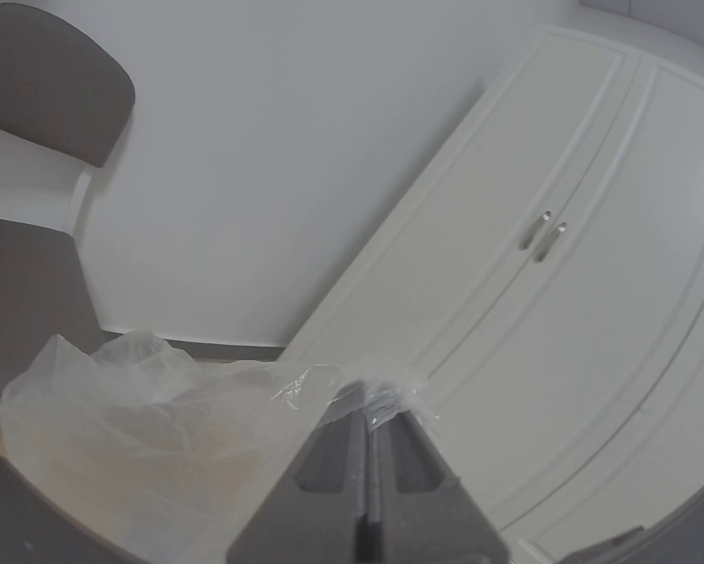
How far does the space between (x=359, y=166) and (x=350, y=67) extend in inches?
12.84

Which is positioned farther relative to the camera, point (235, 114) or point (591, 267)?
point (235, 114)

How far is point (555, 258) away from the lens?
1.657 ft

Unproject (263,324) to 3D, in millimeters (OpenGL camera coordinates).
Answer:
(-371, -183, -1117)

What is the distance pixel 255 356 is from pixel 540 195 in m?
1.243

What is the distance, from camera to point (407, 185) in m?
1.054

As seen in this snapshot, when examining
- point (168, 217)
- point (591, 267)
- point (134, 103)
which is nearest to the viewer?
point (134, 103)

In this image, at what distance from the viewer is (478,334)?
0.582 metres

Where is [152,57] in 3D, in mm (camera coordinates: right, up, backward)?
(-415, 432, -356)

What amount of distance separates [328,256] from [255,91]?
2.176ft

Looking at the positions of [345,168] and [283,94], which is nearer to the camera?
[283,94]

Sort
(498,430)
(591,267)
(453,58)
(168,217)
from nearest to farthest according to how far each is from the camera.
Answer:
(591,267)
(498,430)
(168,217)
(453,58)

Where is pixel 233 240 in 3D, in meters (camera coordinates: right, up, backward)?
(-0.358, 0.119, -0.775)

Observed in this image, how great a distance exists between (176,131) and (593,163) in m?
0.991

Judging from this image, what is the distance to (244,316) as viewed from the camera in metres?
1.013

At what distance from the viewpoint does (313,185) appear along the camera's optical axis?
0.814 m

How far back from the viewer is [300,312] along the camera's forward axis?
1.206m

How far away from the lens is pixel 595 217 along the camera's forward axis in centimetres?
45.9

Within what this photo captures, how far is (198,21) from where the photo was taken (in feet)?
1.158

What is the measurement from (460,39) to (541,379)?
110.8 centimetres

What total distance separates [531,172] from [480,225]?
19.4 centimetres

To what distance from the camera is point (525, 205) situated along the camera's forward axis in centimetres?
56.0

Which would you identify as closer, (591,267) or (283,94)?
(591,267)
